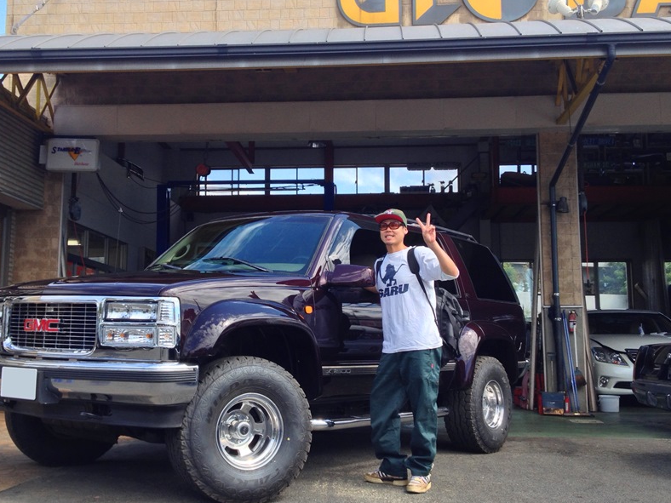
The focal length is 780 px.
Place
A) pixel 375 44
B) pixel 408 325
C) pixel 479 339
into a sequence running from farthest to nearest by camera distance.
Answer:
pixel 375 44 → pixel 479 339 → pixel 408 325

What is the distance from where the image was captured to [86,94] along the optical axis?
1128 cm

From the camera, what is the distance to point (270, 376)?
4.47 m

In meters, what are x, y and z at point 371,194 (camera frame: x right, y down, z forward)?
(0.96, -1.52, 20.67)

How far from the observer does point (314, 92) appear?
11238 mm

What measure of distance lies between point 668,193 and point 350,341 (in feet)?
52.7

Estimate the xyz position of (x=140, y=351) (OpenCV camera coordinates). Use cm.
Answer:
(-106, 54, 418)

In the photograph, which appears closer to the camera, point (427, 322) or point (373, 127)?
point (427, 322)

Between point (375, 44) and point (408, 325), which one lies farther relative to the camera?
point (375, 44)

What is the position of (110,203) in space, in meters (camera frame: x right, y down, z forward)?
(-4.65, -0.98, 15.85)

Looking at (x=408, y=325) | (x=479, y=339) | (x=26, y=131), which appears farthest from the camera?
(x=26, y=131)

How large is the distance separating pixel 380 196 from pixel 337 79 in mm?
9568

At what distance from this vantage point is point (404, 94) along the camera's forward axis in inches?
444

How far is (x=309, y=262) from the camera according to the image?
204 inches

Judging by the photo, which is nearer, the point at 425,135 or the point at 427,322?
the point at 427,322

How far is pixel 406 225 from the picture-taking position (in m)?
5.48

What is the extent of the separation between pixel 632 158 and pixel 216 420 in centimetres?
1828

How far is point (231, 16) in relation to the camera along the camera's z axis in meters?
11.5

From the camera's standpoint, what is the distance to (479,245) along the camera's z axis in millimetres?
7482

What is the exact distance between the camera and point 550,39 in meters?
8.60

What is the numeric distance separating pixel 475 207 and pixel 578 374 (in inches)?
416

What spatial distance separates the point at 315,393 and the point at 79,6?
8834 mm

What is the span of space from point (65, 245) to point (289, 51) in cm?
471
